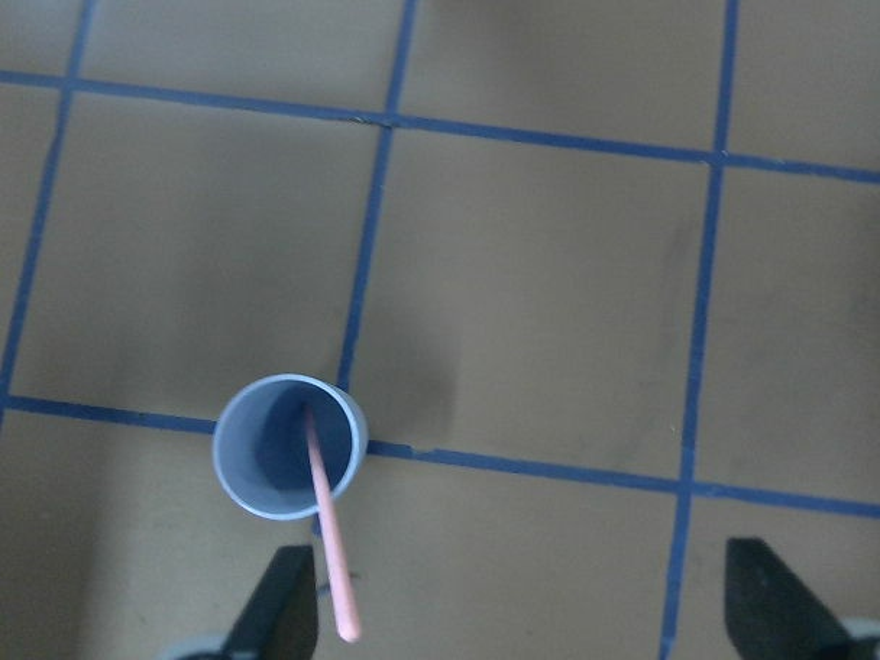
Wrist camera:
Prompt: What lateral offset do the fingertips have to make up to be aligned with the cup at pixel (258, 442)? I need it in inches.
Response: 5.6 in left.

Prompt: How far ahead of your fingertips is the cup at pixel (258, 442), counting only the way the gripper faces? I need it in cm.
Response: I'd say 25.5 cm.

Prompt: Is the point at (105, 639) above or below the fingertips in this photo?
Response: The point at (105, 639) appears below the fingertips in the photo.

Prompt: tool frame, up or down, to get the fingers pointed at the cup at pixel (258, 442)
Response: Move the gripper down.

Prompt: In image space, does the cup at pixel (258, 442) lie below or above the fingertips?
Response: In the image, the cup at pixel (258, 442) is above the fingertips.

